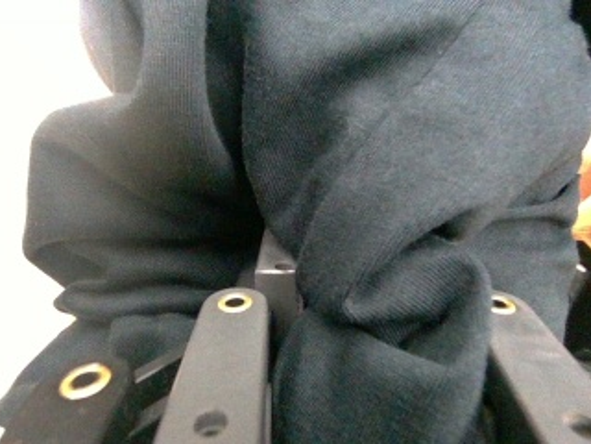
Question: What's the distance from my viewpoint to the spot at pixel (x=434, y=34) (m)? Leave out the unit.
Answer: 0.076

Question: i need the depth for the spot at pixel (x=327, y=387)
(Unit: m) Leave out the unit.
Answer: 0.069

Question: What's the distance from my viewpoint to the spot at pixel (x=534, y=113) (m)? Leave out the unit.
Answer: 0.077

